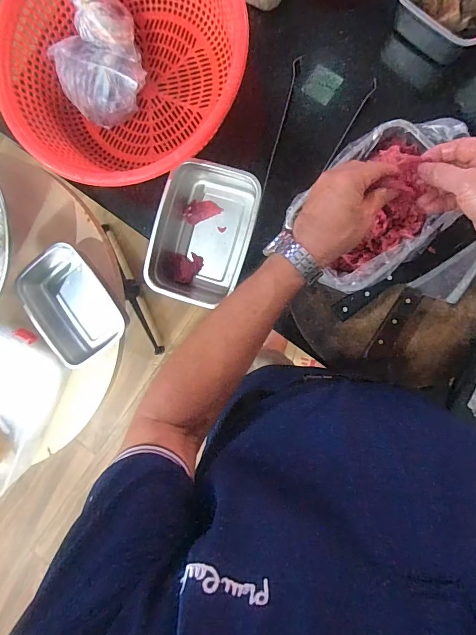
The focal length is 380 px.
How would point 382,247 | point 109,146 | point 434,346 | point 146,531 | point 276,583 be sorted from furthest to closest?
point 109,146 → point 434,346 → point 382,247 → point 146,531 → point 276,583

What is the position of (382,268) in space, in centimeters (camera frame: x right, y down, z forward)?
(19.1, -6.7, 49.9)

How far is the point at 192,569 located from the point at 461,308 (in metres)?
0.536

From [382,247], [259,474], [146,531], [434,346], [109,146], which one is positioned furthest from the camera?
[109,146]

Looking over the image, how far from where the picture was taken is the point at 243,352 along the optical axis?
37.3 centimetres

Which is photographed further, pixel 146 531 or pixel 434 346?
pixel 434 346

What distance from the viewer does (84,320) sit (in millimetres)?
670

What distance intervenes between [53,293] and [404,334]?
584mm

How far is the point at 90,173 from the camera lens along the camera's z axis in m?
0.527

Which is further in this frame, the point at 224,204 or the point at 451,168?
the point at 224,204

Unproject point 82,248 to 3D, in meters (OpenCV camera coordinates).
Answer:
(-0.267, -0.121, 0.646)

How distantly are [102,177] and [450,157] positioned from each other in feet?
1.446

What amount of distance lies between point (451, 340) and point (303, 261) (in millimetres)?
354

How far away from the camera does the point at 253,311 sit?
1.202 ft

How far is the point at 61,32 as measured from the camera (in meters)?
0.588

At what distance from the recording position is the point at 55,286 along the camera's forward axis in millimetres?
666

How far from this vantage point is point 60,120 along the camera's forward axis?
61.5 centimetres

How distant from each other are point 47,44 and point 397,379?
772 mm

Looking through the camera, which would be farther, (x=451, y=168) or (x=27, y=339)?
(x=27, y=339)

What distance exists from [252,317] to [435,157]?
26.7cm

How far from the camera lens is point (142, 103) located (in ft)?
2.073

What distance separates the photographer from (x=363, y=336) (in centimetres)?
60.2

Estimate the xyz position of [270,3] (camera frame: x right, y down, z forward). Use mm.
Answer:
(51, -493, 549)
